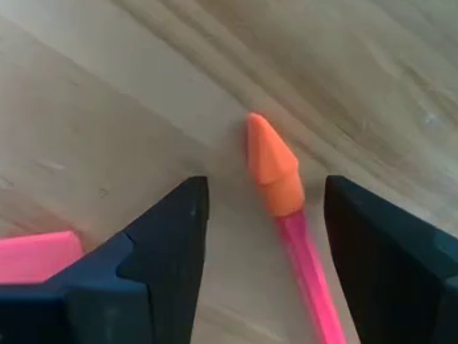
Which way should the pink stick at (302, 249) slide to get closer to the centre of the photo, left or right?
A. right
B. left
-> B
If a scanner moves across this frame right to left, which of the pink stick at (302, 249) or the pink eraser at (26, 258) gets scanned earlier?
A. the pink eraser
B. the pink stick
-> B
